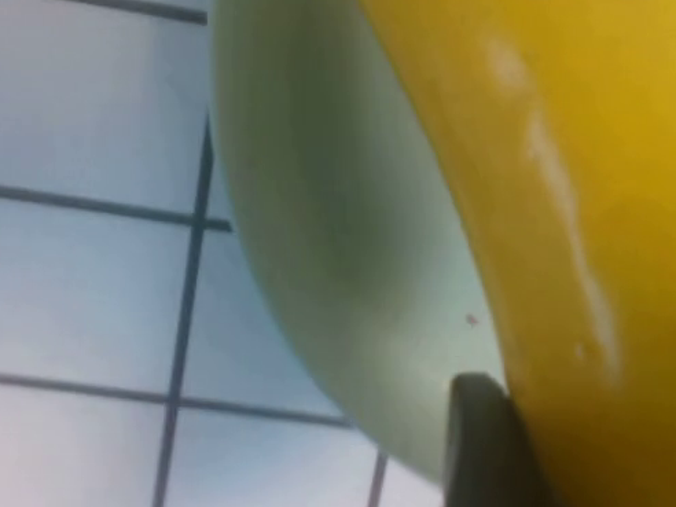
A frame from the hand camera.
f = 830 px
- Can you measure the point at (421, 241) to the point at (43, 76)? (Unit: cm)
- Straight line: 8.4 centimeters.
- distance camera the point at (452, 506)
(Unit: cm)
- Roughly 8.0 centimeters.
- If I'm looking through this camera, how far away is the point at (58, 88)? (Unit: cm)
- Estimated at 17.0 centimeters.
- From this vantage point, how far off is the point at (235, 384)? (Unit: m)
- 0.185 meters.
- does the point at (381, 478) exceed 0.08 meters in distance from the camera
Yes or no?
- yes
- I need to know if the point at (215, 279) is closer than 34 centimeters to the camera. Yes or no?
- yes
